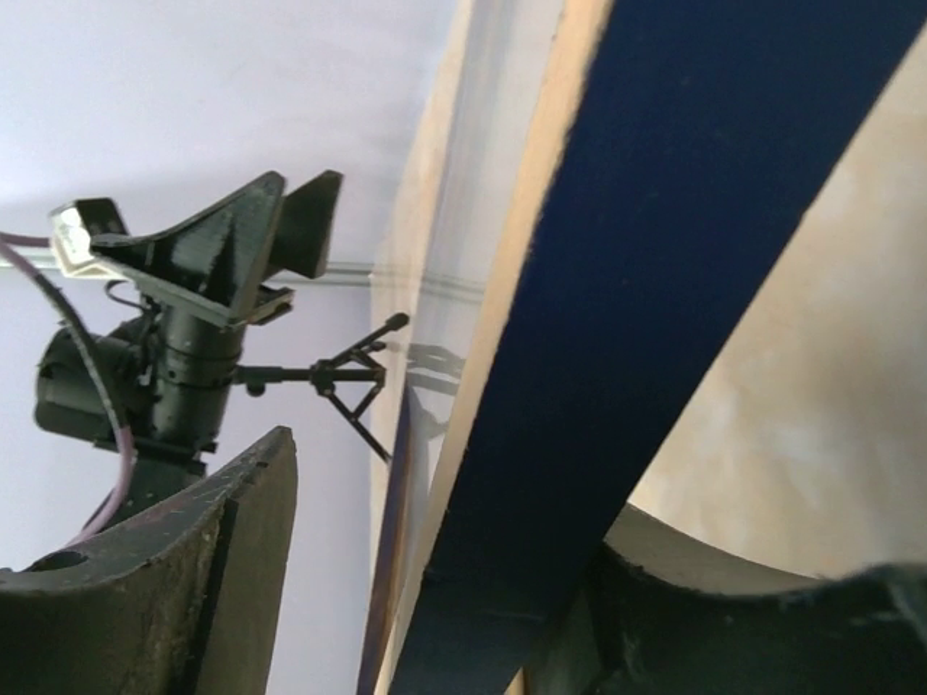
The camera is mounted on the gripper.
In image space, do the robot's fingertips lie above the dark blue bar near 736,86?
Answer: No.
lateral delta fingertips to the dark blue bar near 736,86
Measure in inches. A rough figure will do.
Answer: For the dark blue bar near 736,86: 1 in to the right.
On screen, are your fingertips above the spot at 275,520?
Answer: Yes.
